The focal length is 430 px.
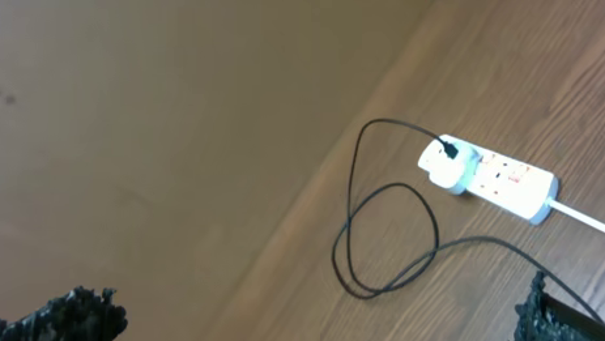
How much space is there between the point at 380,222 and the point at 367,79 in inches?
12.86

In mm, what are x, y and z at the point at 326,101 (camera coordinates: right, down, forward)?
(48, -140, 851)

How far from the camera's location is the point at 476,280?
533 millimetres

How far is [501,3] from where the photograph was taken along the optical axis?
716 mm

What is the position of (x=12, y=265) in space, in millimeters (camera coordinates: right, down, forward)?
(-485, 159, 726)

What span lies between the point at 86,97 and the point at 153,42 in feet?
0.448

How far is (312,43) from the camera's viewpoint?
798 millimetres

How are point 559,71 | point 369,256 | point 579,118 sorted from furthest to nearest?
point 369,256 > point 559,71 > point 579,118

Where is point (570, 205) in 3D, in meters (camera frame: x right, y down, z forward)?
(0.315, 0.041, 0.487)

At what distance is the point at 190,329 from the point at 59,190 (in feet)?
1.314

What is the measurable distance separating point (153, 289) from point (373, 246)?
451 mm

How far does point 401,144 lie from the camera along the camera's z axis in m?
0.739

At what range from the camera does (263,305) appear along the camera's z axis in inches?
32.44

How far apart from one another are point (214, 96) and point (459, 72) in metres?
0.430

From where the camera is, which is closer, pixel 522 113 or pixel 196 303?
pixel 522 113

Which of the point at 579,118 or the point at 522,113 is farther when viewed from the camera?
the point at 522,113

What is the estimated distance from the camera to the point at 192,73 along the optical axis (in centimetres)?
73.1

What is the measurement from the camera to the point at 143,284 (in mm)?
834

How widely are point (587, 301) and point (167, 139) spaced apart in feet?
2.139

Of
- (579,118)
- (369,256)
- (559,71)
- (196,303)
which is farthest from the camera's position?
(196,303)

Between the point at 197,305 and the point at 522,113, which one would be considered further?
the point at 197,305

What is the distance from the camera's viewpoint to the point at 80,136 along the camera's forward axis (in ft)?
2.286

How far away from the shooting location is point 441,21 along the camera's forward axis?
81.2 centimetres
